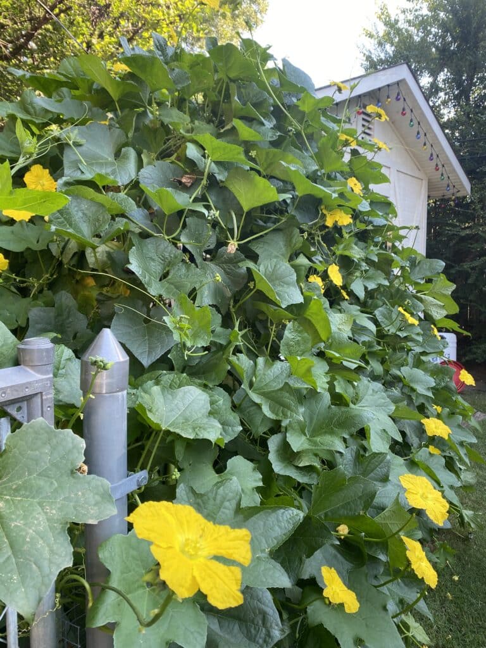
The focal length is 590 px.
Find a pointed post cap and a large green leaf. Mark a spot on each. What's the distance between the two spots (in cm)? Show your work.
Pointed post cap: pixel (109, 355), depth ≈ 86.4 cm
Large green leaf: pixel (178, 411), depth ≈ 92.8 cm
Difference in the image plane ≈ 13.1 cm
Depth difference = 92.8 − 86.4 = 6.4 cm
Straight-line distance = √(difference in the image plane² + depth difference²) = √(13.1² + 6.4²) = 14.6 cm
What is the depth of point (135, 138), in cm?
113.9
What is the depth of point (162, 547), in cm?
77.2
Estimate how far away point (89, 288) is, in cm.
107.7
